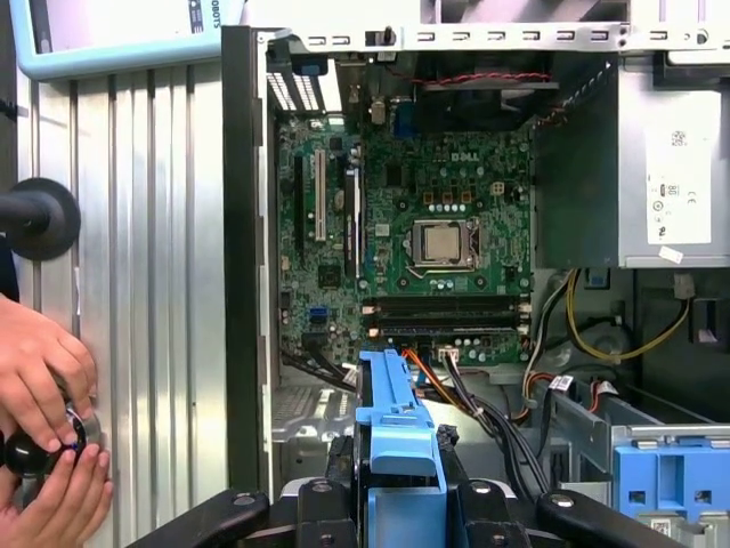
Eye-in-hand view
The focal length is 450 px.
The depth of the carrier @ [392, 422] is 13.9 cm.
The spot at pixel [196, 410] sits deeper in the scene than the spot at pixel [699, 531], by 17.0 cm.
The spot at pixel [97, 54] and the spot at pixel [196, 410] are 35.7 cm apart.
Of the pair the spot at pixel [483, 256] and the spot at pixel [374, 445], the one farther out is the spot at pixel [483, 256].
